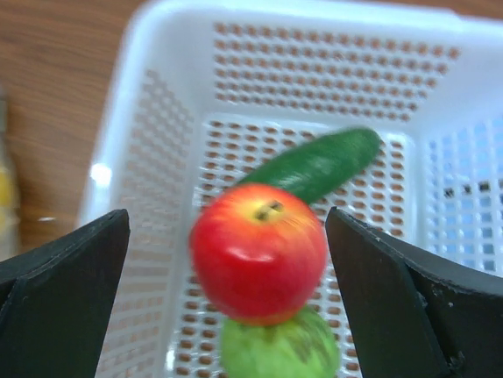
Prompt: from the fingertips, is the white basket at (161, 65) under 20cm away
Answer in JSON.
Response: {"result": true}

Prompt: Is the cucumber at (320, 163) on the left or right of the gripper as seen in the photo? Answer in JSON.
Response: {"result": "right"}

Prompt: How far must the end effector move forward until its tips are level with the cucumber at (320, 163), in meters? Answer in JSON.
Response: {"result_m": 0.087}

